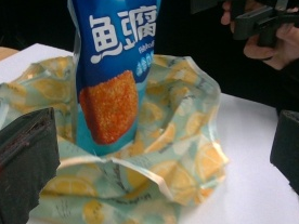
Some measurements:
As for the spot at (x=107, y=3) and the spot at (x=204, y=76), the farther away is the spot at (x=204, y=76).
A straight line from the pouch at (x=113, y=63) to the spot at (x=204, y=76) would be 13.8 cm long.
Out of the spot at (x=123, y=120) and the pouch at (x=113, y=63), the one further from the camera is the spot at (x=123, y=120).
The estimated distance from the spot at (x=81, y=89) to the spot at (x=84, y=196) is 9.6 cm.
